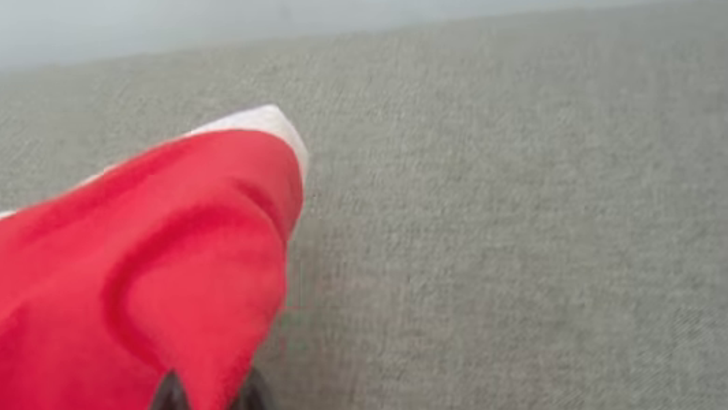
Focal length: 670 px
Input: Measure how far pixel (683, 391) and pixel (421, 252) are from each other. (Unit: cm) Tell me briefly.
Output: About 7.1 centimeters, straight-line.
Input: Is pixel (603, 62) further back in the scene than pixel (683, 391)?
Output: yes
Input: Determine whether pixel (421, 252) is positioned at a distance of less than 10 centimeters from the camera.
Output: no
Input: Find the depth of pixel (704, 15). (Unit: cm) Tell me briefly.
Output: Looks like 27.2 centimeters.
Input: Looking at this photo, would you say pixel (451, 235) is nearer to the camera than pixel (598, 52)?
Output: yes
